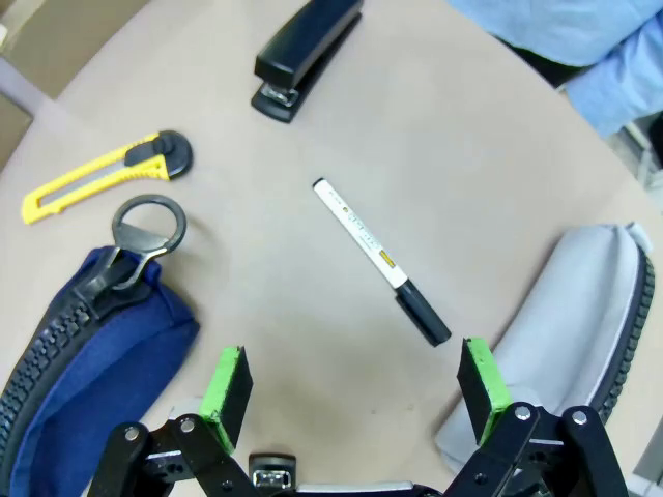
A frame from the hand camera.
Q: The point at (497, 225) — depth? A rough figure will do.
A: Roughly 27 cm.
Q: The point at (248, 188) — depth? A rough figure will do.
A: Roughly 25 cm.
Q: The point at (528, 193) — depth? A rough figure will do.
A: Roughly 27 cm.
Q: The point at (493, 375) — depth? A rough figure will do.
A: Roughly 11 cm.
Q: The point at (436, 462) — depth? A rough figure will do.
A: Roughly 24 cm.
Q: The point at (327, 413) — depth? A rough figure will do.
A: Roughly 24 cm.
